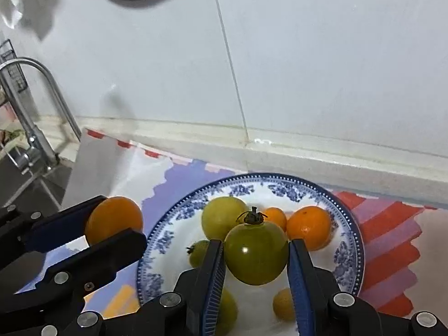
If a sonar at the camera pinged, whose echo would come back first, the tap or the orange @ (x=310, y=227)? -> The orange.
If a robot that mixes up left and right were told to grab the one on the right in this view, which of the orange @ (x=310, y=227) or the tap would it grab? -> The tap.
If this photo were rotated 90 degrees clockwise, would the plate @ (x=348, y=259) end up nearer the top or bottom? -> Bottom.
If I pad the canvas so the tap ends up centred, which side needs no padding, right or left? -> Right.
Under the convention that brightness falls off with distance from the lens in a depth image, which object shows up more brightly, the yellow-green fruit @ (x=224, y=217) or the tap? -> The yellow-green fruit.
Suppose the image is mirrored top-to-bottom; is the orange @ (x=310, y=227) then positioned higher in it than the tap? -> Yes.
